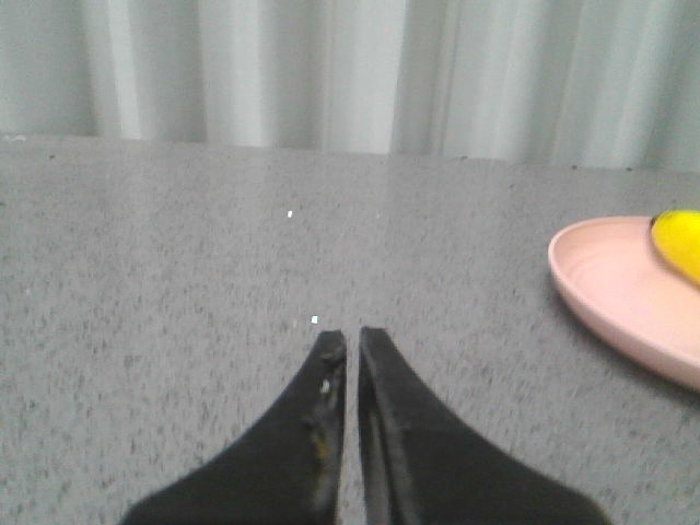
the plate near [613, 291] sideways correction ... Right: 17.4 centimeters
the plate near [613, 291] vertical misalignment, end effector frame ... Down: 8.3 centimeters
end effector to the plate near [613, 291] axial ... 22.0 centimeters
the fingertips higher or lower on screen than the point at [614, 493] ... Higher
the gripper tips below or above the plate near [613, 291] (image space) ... Below
